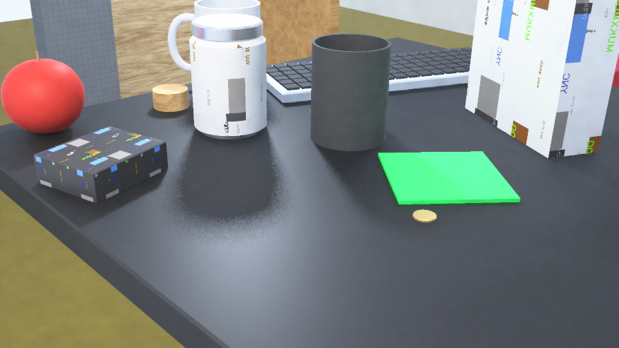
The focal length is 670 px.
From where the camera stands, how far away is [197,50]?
0.672 metres

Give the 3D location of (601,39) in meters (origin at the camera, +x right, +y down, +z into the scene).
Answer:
(0.277, -0.128, 0.633)

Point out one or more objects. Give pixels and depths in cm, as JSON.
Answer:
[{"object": "tile", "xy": [445, 178], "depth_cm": 61.6}, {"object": "jar", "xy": [229, 75], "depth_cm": 67.2}, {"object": "cylinder", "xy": [170, 97], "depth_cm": 77.5}, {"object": "mug", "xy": [349, 91], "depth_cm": 65.6}]

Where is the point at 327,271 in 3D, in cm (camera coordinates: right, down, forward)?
(1.3, 6.9, 47.6)

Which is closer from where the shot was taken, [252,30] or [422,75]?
[252,30]

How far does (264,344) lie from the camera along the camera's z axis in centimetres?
40.2

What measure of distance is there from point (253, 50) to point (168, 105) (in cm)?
15.7

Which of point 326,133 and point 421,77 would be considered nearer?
point 326,133

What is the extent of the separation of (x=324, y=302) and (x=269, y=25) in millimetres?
2342

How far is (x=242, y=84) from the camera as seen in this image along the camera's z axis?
0.680 metres

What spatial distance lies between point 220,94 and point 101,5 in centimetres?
183.6

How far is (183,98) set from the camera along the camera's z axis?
78.4cm

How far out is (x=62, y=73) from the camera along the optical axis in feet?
2.251

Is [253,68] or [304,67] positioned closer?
[253,68]

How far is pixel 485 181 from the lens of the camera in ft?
2.007

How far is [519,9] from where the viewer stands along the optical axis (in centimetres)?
68.7

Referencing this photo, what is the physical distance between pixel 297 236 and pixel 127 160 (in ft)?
0.570

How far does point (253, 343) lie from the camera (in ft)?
1.319
